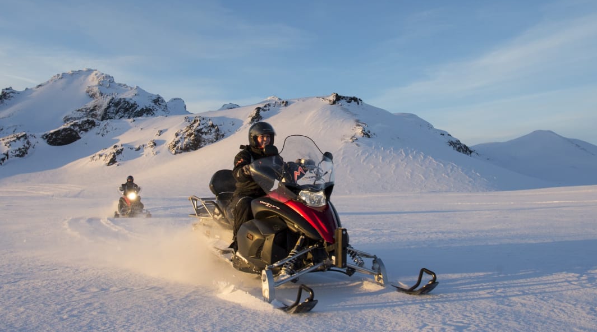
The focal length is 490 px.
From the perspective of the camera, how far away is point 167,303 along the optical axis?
5215 mm

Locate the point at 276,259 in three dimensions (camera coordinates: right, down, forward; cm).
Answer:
(-24, 103, 536)

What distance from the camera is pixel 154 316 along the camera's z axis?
4742 millimetres

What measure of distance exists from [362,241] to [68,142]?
5986 cm

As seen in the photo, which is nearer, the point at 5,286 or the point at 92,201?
the point at 5,286

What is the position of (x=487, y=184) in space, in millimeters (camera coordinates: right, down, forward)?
(12257, 1264, 31713)

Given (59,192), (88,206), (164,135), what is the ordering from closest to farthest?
(88,206)
(59,192)
(164,135)

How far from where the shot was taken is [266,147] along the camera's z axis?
6.20 metres

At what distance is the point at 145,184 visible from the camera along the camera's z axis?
36524 mm

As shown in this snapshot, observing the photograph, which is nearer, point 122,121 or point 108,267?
point 108,267

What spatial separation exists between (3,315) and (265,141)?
3344mm

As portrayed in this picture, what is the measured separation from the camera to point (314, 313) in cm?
481

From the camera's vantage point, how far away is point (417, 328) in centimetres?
422

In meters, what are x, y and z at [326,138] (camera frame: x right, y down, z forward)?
(2.25, -2.19, 39.85)

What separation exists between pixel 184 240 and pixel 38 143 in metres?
58.8

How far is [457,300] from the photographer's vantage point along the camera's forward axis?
16.8 ft

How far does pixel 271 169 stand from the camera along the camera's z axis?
5.62 metres

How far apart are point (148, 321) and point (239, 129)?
4704 cm

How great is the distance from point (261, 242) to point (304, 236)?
561mm

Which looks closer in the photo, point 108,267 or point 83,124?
point 108,267

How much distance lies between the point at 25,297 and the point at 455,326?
4569 millimetres

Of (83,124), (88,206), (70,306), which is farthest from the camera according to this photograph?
(83,124)

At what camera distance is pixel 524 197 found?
2124 centimetres
